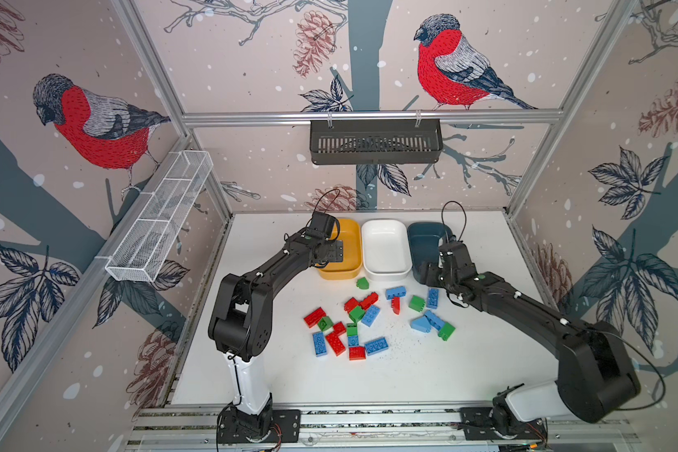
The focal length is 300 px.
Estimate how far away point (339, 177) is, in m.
1.161
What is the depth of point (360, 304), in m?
0.937
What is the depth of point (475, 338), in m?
0.883
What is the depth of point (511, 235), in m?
1.162
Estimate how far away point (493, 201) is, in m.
1.253
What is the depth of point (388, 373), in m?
0.837
